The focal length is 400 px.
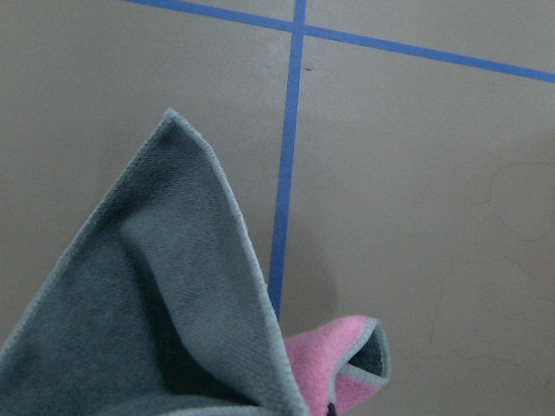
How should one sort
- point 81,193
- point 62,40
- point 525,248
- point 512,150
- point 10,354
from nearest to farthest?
point 10,354 → point 81,193 → point 62,40 → point 525,248 → point 512,150

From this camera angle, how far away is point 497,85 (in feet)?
1.190

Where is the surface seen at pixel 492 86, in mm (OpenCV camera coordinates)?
(194, -109, 362)

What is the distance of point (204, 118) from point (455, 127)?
0.695ft

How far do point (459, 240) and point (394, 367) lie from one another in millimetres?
112

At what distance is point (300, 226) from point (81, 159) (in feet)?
0.534

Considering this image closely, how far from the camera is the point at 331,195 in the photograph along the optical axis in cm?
30.8

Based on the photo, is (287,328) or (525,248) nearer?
(287,328)

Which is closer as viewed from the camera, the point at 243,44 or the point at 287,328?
the point at 287,328

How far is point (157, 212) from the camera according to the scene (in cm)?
26.4

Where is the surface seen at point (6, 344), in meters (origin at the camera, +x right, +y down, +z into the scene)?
(-0.162, 0.082, 0.238)

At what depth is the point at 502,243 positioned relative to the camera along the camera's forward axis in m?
0.324

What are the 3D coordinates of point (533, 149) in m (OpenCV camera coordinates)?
(0.225, -0.050, 0.352)

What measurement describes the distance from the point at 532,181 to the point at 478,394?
18.2 centimetres

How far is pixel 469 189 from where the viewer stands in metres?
0.331

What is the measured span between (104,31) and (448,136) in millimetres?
291

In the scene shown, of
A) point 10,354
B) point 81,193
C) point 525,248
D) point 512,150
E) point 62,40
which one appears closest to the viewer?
point 10,354

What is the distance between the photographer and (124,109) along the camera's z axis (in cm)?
29.7

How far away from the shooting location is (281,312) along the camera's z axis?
0.918 feet

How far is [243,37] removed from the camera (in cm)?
32.9

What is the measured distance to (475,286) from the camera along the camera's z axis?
0.310m

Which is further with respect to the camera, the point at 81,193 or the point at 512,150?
the point at 512,150

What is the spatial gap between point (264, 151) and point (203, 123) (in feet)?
0.167
